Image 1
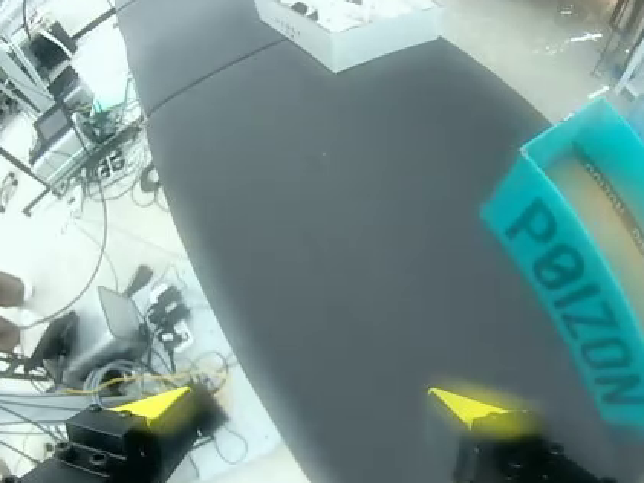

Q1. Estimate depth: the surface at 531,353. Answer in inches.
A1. 14.2 inches.

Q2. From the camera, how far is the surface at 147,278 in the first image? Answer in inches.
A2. 51.0 inches.

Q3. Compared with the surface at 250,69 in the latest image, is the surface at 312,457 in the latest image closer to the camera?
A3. Yes.

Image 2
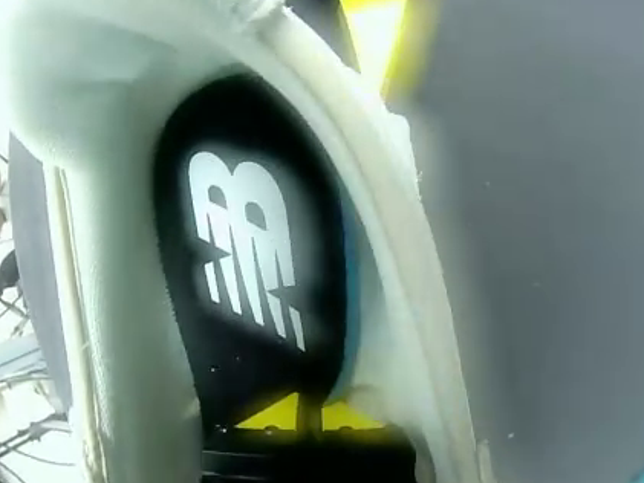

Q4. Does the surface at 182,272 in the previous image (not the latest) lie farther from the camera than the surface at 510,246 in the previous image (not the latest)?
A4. Yes.

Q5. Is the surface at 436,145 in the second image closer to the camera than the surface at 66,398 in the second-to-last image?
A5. Yes.

